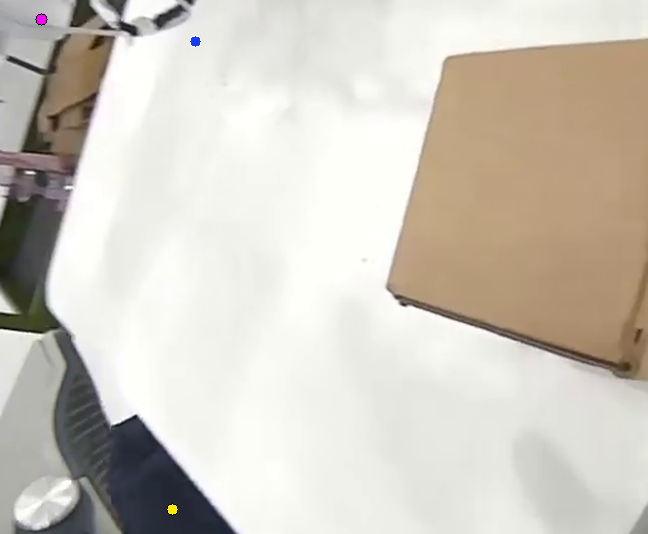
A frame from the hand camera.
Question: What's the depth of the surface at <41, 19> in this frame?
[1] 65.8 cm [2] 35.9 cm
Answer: [2] 35.9 cm

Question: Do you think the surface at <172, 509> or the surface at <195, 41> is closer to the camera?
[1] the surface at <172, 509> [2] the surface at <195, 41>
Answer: [2] the surface at <195, 41>

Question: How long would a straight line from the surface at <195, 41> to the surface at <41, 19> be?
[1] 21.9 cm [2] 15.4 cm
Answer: [2] 15.4 cm

